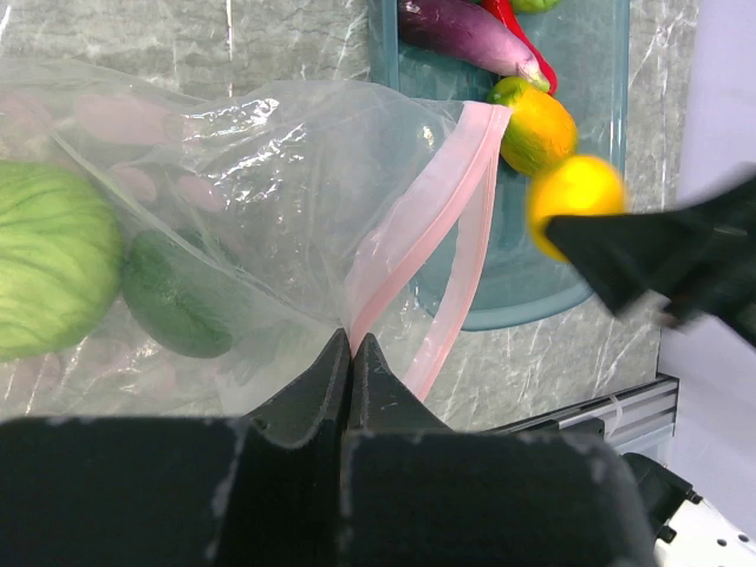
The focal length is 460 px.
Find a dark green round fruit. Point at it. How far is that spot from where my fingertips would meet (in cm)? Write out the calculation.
Where the fingertips would meet: pixel (357, 341), depth ≈ 14.9 cm
Dark green round fruit: pixel (171, 292), depth ≈ 28.7 cm
Ahead = object depth - fingertip depth = 28.7 - 14.9 = 13.8 cm
Right of the fingertips ≈ -12.1 cm
Down from the fingertips ≈ -1.4 cm
Straight-line distance = sqrt(ahead^2 + right^2 + down^2) = sqrt(13.8^2 + (-12.1)^2 + (-1.4)^2) = 18.4 cm
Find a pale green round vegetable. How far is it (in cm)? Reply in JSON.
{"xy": [62, 247], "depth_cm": 21.7}
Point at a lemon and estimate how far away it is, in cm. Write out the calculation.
Pixel: (584, 186)
Edge pixels: (531, 236), (611, 166)
Size in pixels = sqrt((611 - 531)^2 + (236 - 166)^2) = 106 px
Actual size ≈ 7.2 cm
Depth = focal length * actual size / size in pixels = 460 * 7.2 / 106 = 31.2 cm
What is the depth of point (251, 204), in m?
0.324
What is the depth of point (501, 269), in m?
0.476
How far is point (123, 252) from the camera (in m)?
0.260
